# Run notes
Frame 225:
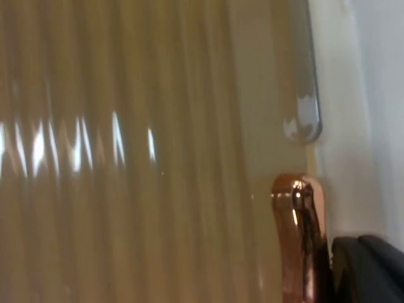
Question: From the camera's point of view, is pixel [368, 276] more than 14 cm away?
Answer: No.

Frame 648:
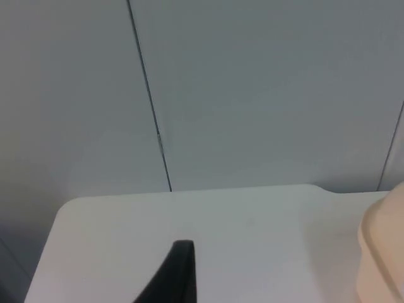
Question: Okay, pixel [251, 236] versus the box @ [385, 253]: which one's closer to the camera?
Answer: That would be the box @ [385, 253].

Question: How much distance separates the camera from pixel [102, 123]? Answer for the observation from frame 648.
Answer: The camera is 64.2 cm from pixel [102, 123].

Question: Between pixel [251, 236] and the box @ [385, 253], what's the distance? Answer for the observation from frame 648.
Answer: Somewhere around 24.1 cm.

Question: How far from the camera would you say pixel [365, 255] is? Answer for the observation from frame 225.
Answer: Roughly 10.2 cm from the viewpoint.

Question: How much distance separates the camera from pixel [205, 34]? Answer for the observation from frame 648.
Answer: The camera is 53.6 cm from pixel [205, 34].

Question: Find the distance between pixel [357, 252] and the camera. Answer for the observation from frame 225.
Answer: Estimated at 10.4 cm.

